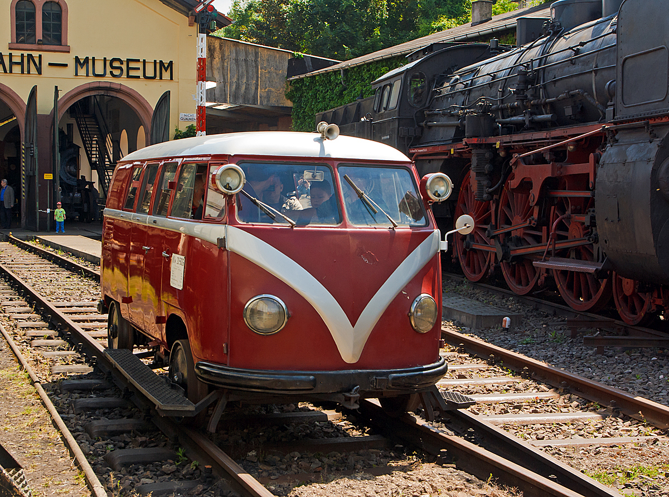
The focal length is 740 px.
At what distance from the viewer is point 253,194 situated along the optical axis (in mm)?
4875

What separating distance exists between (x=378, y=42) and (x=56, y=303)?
34.4m

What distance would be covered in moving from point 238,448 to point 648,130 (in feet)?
18.1

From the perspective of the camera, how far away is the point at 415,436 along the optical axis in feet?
17.2

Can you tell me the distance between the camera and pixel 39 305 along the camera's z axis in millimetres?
10773

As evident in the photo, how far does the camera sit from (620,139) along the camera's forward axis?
27.3 feet

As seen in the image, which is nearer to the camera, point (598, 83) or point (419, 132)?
point (598, 83)

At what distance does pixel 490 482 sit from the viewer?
4500 millimetres

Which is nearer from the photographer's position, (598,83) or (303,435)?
(303,435)

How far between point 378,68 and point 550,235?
15001 mm

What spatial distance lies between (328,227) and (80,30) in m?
23.9

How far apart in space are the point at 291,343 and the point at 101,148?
2935 cm

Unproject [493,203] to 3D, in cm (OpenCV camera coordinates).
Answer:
(262, -74, 1219)

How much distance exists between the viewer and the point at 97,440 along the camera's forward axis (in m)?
5.25

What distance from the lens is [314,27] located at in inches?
1761

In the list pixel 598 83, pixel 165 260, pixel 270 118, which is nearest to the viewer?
pixel 165 260

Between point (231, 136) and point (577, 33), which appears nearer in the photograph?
point (231, 136)

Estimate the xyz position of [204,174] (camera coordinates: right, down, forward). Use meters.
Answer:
(-0.91, -0.52, 5.18)

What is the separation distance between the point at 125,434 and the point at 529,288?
7.10 m

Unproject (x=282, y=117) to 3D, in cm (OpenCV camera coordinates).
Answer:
(-220, -553, 3117)

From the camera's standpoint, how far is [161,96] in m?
24.8

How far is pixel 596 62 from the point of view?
30.8 feet

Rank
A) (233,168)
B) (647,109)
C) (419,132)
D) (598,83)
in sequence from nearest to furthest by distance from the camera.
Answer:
(233,168) < (647,109) < (598,83) < (419,132)
